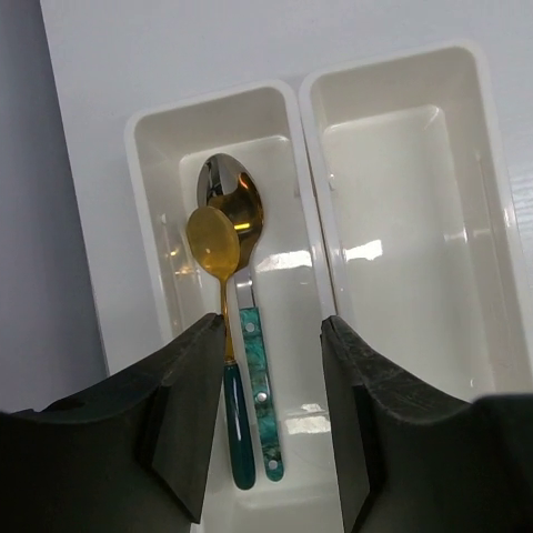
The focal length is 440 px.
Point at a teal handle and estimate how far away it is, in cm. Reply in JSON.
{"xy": [252, 330], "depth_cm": 27.8}
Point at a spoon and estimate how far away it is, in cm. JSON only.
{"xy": [212, 238], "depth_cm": 27.6}
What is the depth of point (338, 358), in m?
0.101
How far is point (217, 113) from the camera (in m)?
0.248
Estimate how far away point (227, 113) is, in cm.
25.0
